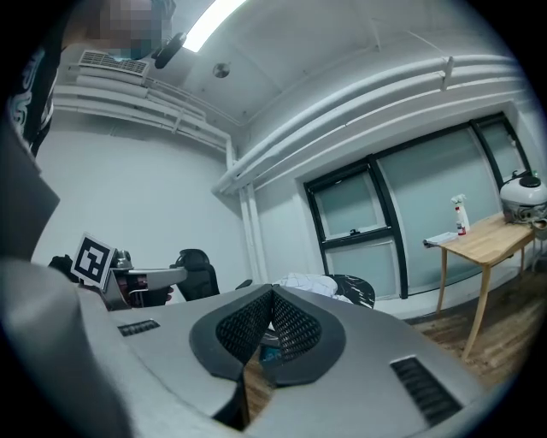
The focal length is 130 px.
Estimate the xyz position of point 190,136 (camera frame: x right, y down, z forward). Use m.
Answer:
(-1.188, -1.166, 1.472)

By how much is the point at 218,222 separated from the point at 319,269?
1467 millimetres

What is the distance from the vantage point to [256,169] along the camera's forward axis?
1505 mm

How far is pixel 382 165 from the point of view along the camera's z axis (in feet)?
3.787

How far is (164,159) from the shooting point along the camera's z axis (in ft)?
4.303

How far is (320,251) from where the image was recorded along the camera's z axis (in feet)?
5.075

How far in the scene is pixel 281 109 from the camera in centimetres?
156.6

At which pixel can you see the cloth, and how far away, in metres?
(307, 283), 0.590 metres

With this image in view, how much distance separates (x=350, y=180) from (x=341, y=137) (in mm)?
530

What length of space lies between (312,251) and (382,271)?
0.880m

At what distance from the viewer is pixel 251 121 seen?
1.931 m

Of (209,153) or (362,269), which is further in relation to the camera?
(209,153)

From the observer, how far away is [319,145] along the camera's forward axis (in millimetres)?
1303

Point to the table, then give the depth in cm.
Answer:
(360,289), 55.6 cm

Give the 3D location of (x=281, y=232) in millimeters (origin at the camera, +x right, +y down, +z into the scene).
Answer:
(106, 184, 1655)

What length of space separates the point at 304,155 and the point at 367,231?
115.6cm

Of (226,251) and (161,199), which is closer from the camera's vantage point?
(161,199)

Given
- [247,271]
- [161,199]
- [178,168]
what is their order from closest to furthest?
[161,199] < [178,168] < [247,271]

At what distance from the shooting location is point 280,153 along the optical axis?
4.234ft
